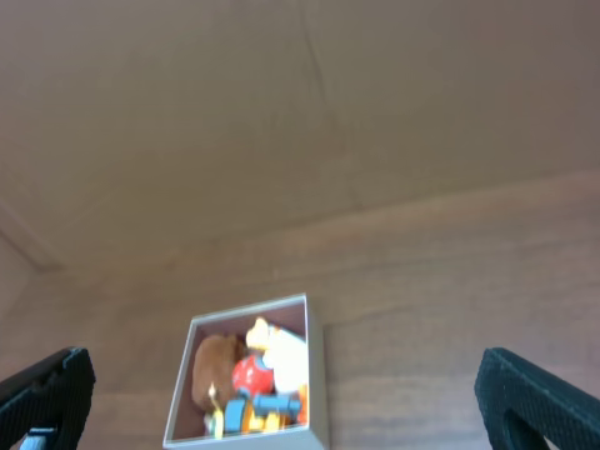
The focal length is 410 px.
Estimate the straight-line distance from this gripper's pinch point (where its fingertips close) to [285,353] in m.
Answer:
0.492

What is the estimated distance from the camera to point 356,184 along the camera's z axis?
808 millimetres

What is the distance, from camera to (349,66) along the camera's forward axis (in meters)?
0.654

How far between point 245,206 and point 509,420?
2.645 feet

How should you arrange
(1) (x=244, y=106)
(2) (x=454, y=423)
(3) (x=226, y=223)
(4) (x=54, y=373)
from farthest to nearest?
(3) (x=226, y=223) > (1) (x=244, y=106) > (2) (x=454, y=423) > (4) (x=54, y=373)

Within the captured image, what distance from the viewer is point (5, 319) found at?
994mm

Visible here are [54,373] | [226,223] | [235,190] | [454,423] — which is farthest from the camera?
[226,223]

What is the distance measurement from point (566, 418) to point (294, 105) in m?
0.685

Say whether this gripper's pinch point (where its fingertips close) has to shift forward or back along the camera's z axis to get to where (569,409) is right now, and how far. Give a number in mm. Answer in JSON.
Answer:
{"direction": "back", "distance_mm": 28}

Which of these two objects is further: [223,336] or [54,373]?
[223,336]

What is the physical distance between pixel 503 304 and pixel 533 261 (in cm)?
9.2

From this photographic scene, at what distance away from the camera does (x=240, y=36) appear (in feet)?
2.084

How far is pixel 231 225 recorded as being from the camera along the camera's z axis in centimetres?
91.1

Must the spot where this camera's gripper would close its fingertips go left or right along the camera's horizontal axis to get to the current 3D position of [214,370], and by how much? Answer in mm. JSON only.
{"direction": "left", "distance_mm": 116}

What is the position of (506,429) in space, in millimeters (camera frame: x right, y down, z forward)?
(42, 42, 85)

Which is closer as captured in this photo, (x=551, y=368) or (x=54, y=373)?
(x=54, y=373)

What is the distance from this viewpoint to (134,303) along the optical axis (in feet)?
2.839

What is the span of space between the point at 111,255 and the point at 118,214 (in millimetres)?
159

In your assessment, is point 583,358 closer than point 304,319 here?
Yes

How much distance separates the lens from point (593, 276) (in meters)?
0.575

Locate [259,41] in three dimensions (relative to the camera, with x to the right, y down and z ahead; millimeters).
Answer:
(-65, -291, 639)

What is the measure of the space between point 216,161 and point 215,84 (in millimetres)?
160

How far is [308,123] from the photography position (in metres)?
0.726

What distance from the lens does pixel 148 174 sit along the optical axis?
836 millimetres

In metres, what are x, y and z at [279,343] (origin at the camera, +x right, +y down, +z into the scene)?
(-0.030, 0.169, 0.582)

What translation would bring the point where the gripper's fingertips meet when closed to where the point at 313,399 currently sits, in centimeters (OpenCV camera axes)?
(2.1, 17.7, 39.9)

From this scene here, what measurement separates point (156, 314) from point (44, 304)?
0.386m
